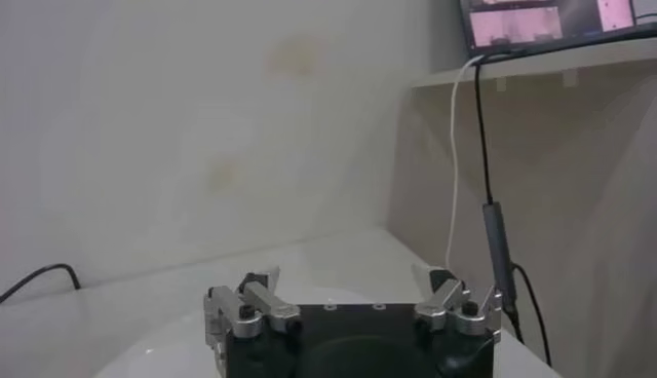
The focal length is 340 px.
[INFO] the spot at pixel (270, 97) depth (centimetres): 56.7
[INFO] depth of the spot at pixel (51, 86) (centimetres): 48.3
[INFO] viewer distance to the spot at pixel (618, 248) (centimetres): 84.3
[INFO] camera-to-spot at pixel (493, 226) distance (centimetres): 41.3
[INFO] the spot at pixel (327, 176) camera distance (centimetres): 62.0
